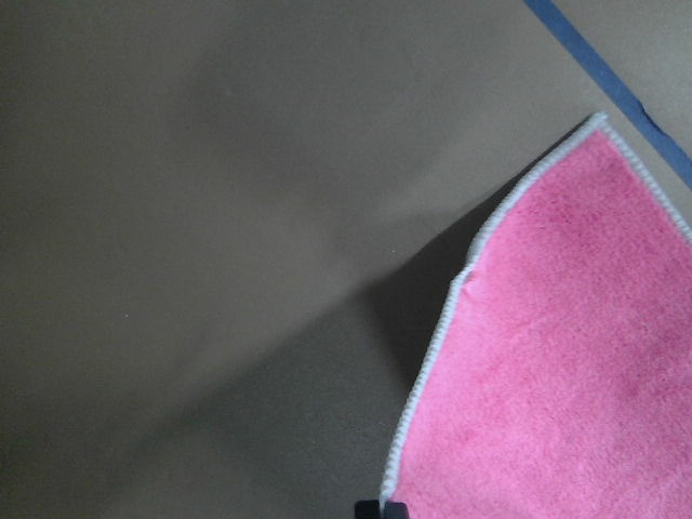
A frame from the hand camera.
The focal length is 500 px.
Depth estimate for pixel (68, 231), please.
A) 25.1 cm
B) 12.4 cm
C) 50.7 cm
D) 6.2 cm
=> A)
Depth estimate for pixel (628, 18), please.
A) 47.5 cm
B) 175.6 cm
C) 24.7 cm
D) 91.4 cm
=> C)
Depth estimate for pixel (1, 368), please.
A) 38.3 cm
B) 25.9 cm
=> B)
Depth estimate for pixel (125, 227), please.
A) 16.5 cm
B) 58.5 cm
C) 38.4 cm
D) 25.2 cm
=> D)
Depth estimate for pixel (377, 93), please.
A) 45.6 cm
B) 24.8 cm
C) 13.5 cm
=> B)
Depth estimate for pixel (625, 307), please.
A) 25.9 cm
B) 64.3 cm
C) 40.8 cm
=> A)
